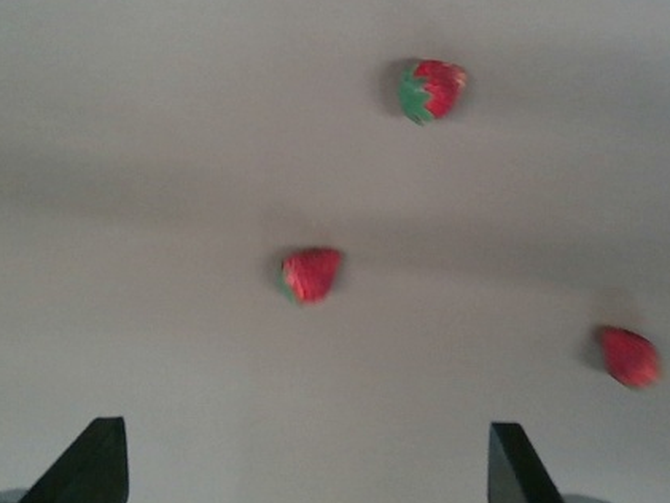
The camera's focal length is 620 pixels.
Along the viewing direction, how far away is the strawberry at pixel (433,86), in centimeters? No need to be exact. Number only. 30
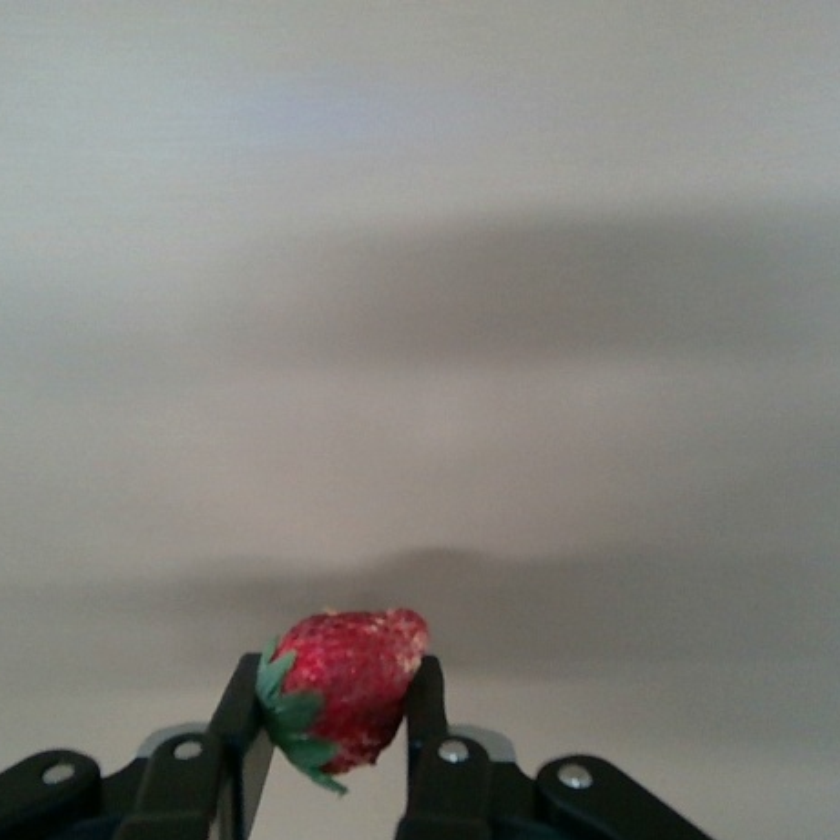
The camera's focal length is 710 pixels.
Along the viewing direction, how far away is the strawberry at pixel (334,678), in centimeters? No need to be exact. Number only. 13
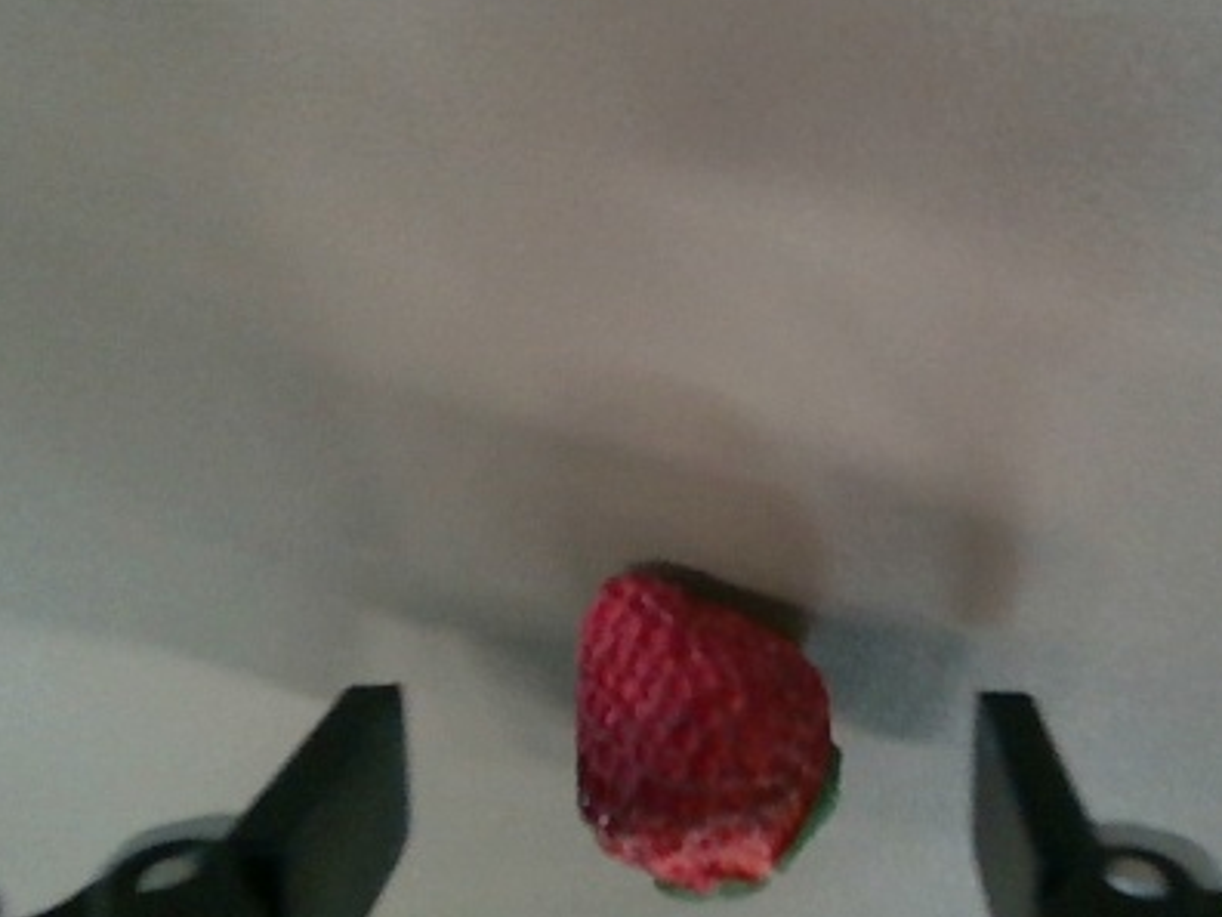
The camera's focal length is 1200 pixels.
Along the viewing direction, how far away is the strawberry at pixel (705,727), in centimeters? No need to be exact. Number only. 14
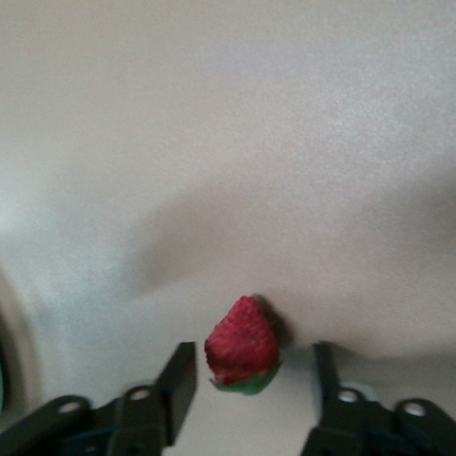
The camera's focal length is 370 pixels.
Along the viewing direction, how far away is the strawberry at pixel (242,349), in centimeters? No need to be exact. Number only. 15
